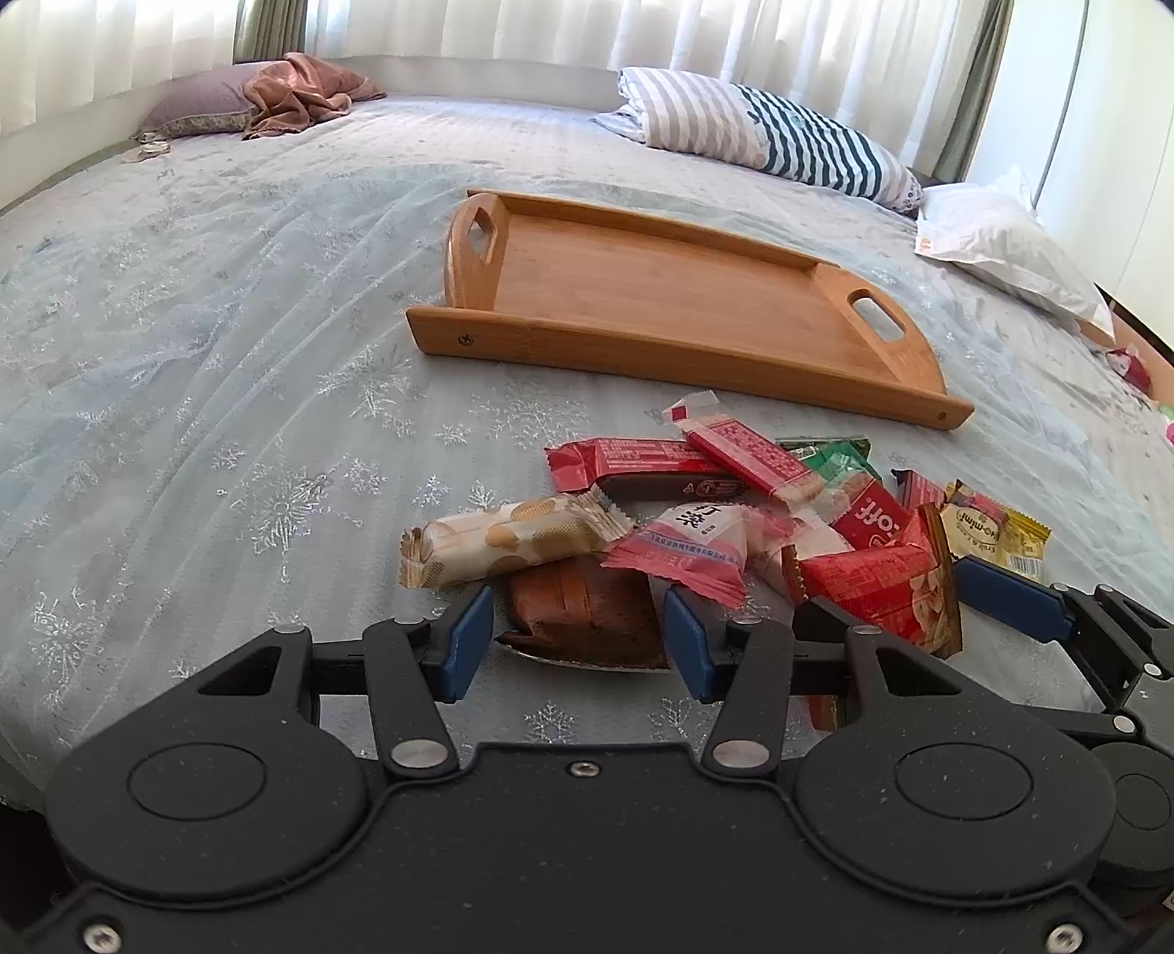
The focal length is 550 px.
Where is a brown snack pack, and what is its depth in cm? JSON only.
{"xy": [458, 548], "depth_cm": 17.0}
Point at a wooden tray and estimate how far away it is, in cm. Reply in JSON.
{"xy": [580, 286], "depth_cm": 36.4}
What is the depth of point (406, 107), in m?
1.099
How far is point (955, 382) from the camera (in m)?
0.402
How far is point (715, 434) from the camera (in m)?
0.234
